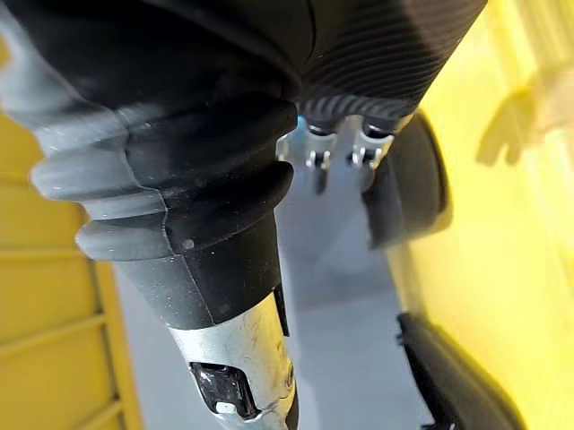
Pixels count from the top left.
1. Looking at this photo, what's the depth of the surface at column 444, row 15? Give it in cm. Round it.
It's roughly 7 centimeters from the lens.
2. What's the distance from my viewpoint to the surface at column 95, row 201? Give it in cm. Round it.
The depth is 6 centimeters.
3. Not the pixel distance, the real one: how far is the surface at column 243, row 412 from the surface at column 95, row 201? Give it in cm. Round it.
About 9 centimeters, straight-line.
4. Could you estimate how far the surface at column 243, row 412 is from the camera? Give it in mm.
Approximately 103 millimeters.
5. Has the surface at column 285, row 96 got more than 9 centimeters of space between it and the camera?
no
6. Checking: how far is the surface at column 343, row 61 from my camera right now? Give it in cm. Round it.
8 centimeters or so.
